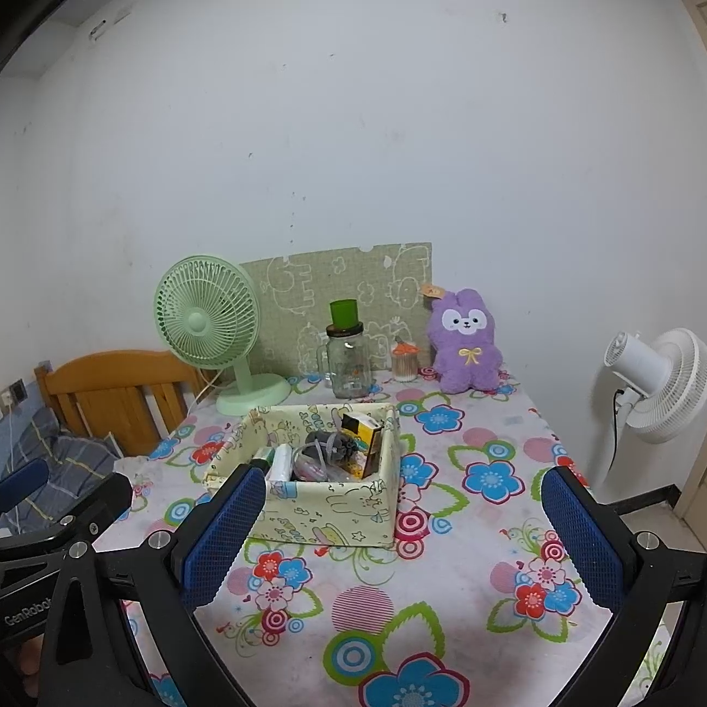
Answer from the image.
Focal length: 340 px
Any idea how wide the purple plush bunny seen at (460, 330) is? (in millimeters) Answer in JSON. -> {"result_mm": 119}
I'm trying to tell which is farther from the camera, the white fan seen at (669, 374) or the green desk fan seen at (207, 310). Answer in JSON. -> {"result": "white fan"}
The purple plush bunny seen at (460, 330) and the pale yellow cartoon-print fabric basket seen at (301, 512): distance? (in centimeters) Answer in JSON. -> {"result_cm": 45.7}
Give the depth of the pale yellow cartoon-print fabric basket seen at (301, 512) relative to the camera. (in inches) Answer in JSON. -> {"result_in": 11.8}
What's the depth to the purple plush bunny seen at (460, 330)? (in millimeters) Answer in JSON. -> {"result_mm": 640}
